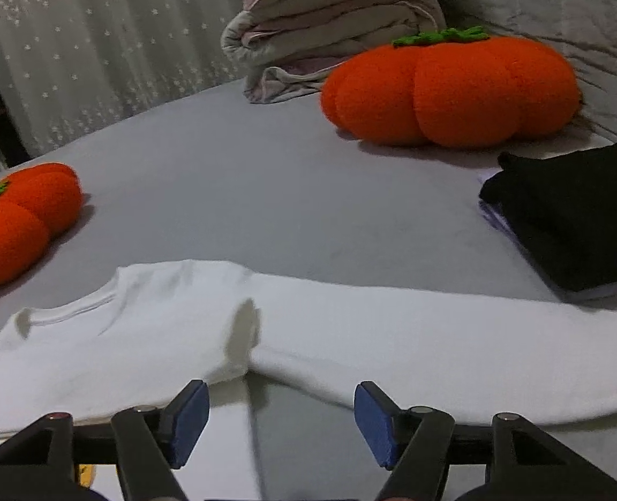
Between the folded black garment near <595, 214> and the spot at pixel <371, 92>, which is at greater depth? the spot at pixel <371, 92>
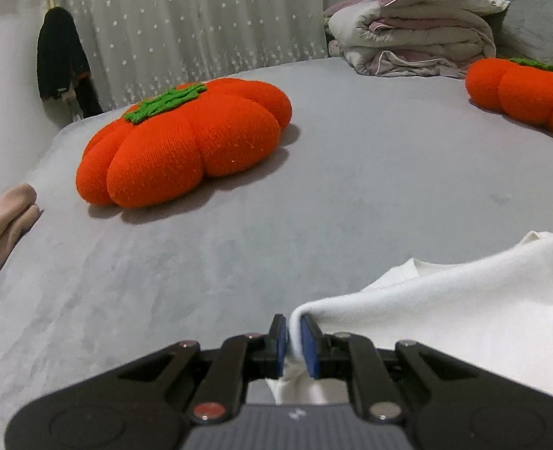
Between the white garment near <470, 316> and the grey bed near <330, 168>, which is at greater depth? the grey bed
